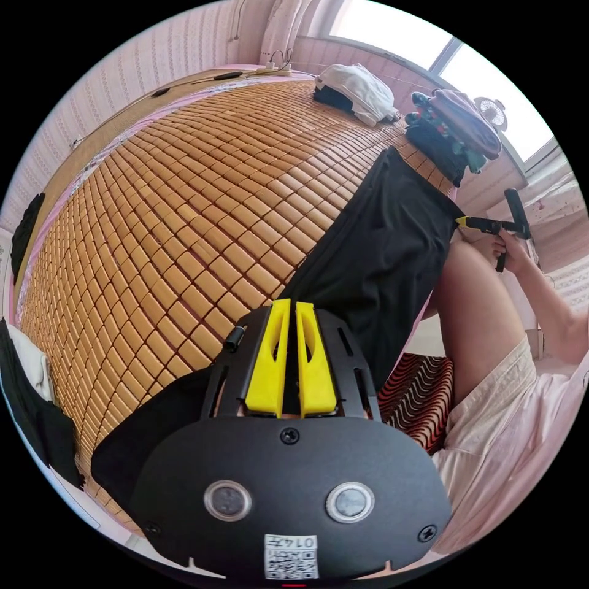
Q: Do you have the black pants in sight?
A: yes
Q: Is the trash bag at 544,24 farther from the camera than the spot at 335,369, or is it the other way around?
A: not visible
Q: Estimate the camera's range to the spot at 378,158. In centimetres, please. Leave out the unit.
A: 31.1
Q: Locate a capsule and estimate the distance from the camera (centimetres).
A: not visible
